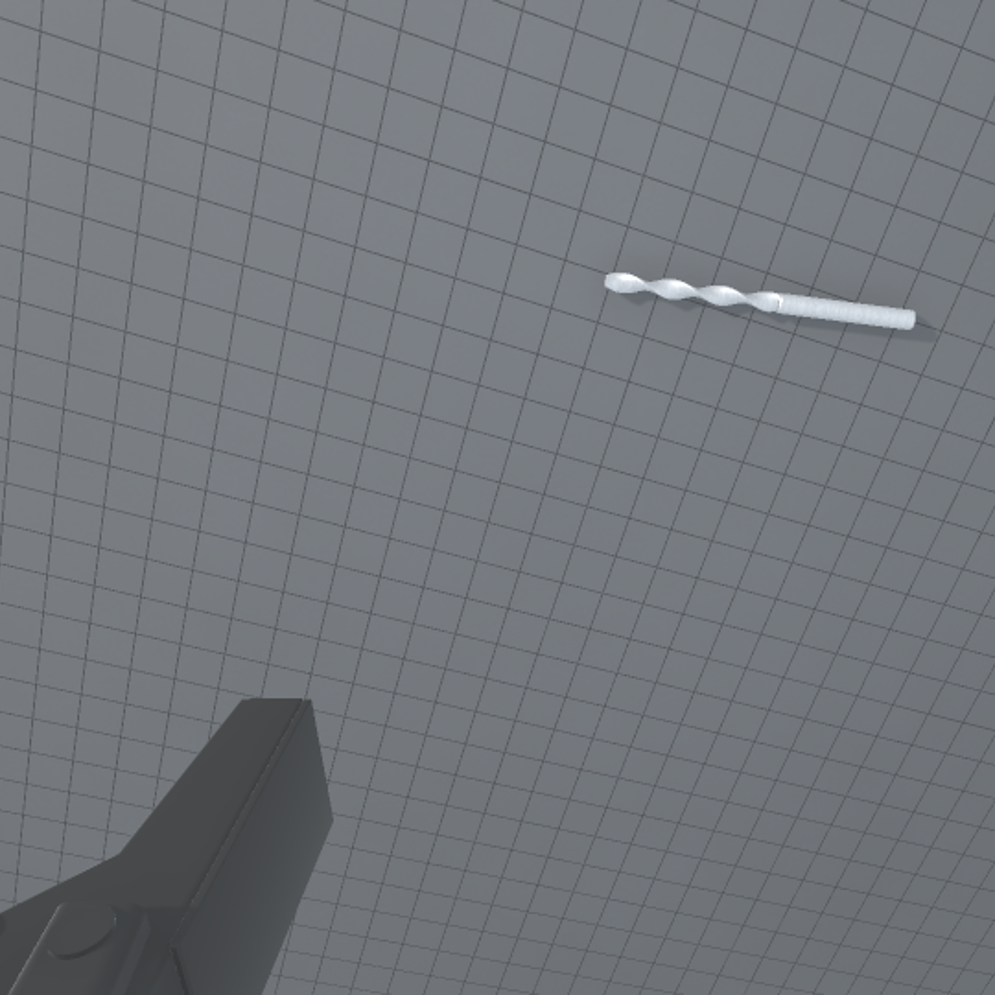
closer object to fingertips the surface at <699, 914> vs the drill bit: the drill bit
